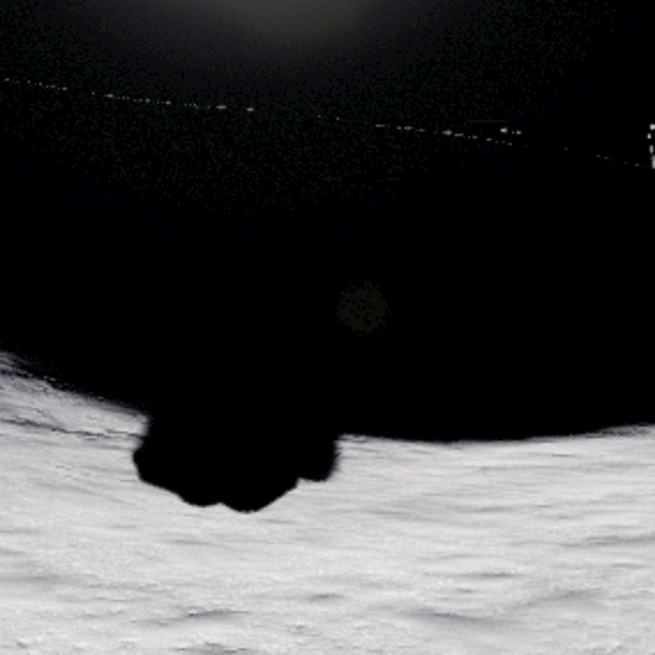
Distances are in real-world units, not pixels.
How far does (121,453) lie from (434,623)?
11.1 m

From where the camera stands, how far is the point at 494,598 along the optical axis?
304 inches

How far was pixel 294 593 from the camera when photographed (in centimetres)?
767

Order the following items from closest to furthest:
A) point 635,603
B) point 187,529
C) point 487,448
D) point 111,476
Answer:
1. point 635,603
2. point 187,529
3. point 111,476
4. point 487,448

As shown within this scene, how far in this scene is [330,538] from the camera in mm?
10799

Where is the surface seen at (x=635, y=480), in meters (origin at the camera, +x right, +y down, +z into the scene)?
(6.98, 3.53, 15.76)

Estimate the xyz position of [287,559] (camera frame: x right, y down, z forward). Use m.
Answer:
(-0.52, 3.12, 9.43)

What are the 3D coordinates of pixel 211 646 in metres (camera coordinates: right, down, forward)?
(-0.96, 2.68, 5.86)

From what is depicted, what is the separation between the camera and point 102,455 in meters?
15.9

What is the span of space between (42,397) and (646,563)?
16773 millimetres

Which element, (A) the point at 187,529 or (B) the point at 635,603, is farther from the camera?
(A) the point at 187,529

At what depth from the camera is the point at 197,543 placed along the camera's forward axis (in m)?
9.96

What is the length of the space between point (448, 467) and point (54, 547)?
34.8 feet

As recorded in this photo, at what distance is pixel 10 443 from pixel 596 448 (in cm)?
1474

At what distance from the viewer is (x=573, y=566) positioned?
360 inches

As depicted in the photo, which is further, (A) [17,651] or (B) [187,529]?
(B) [187,529]

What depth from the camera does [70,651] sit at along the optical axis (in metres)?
5.66

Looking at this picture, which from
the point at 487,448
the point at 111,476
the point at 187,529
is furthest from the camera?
the point at 487,448

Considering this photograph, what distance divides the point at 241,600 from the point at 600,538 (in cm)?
634

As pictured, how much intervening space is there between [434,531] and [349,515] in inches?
66.2

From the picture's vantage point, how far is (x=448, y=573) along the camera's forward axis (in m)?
8.81

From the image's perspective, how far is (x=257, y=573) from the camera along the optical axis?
28.2ft

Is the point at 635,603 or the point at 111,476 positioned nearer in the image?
the point at 635,603
